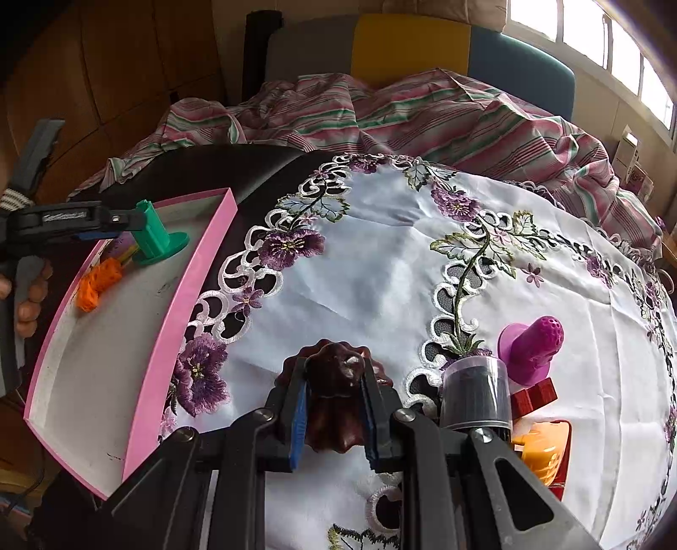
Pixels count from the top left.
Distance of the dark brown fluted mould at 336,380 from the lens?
103 mm from the camera.
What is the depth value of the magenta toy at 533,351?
That's 142 mm.
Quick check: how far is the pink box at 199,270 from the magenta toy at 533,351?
Roughly 266 mm in a straight line.
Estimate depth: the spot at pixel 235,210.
The depth is 261 mm.
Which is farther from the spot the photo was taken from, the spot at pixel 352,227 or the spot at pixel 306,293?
The farther one is the spot at pixel 352,227.
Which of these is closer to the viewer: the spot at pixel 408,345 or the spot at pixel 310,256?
The spot at pixel 408,345 sits closer.
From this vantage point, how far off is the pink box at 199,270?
195 mm or so.
